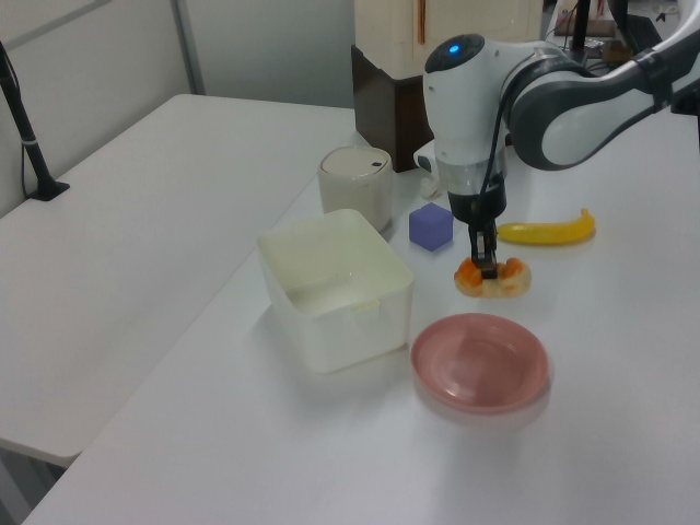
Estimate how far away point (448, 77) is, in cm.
73.8
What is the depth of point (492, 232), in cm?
90.6
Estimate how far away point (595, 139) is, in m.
0.70
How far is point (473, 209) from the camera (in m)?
0.86
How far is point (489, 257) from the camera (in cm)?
88.2
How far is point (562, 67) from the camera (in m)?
0.73
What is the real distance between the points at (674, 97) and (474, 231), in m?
0.29
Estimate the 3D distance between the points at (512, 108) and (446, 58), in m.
0.09
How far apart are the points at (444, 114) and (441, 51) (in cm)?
7.0
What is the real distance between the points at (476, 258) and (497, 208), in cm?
7.2
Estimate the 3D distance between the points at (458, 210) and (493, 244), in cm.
8.4
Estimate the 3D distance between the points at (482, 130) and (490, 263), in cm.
19.7
